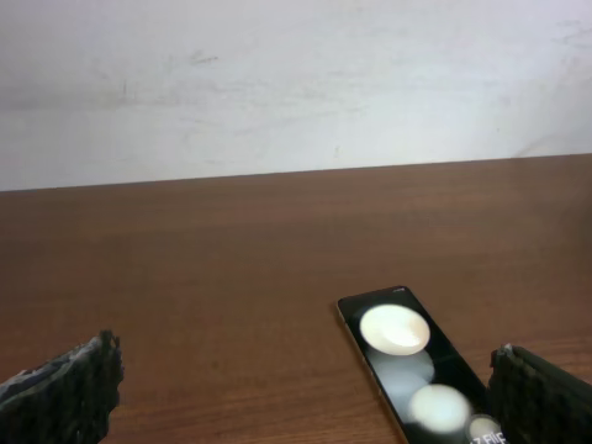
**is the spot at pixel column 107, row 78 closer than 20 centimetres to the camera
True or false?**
false

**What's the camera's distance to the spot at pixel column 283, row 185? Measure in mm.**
588 millimetres

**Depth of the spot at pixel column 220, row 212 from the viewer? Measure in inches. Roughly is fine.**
20 inches

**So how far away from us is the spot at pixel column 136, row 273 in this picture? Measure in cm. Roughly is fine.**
41 centimetres

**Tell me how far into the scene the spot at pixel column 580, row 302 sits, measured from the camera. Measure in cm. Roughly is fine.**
35 centimetres

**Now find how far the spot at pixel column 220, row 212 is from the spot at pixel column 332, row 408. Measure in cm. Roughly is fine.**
31 centimetres

